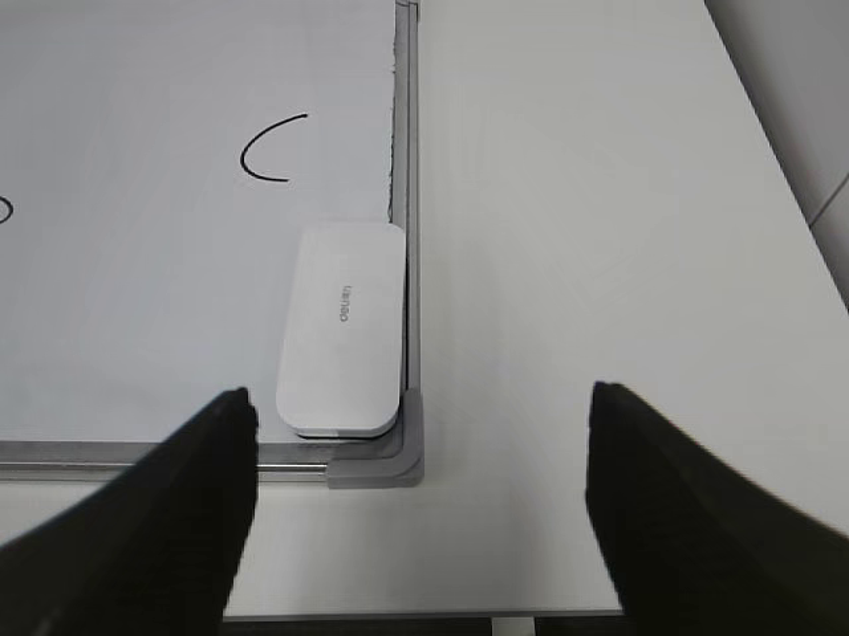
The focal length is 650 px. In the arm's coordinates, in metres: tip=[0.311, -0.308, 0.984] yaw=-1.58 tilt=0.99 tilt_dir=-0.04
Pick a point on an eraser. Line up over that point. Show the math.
Eraser: pixel (341, 330)
Going straight down, the gripper lands at: (390, 599)
Offset right in the picture ≈ -0.028 m
Offset up in the picture ≈ 0.126 m
Picture right, in the arm's axes = (cos(yaw), sin(yaw)) = (cos(-1.58), sin(-1.58)) = (-0.009, -1.000)
Picture up, in the arm's axes = (-sin(yaw), cos(yaw)) = (1.000, -0.009)
Move = offset right × picture right + offset up × picture up = -0.028 × (-0.009, -1.000) + 0.126 × (1.000, -0.009) = (0.126, 0.027) m
Goal = tip + move = (0.311, -0.308) + (0.126, 0.027) = (0.437, -0.281) m
Length of the move = √(0.126² + 0.027²) = 0.129 m
Lined up before the move (within 0.02 m)? 0.129 ≥ 0.02, so no
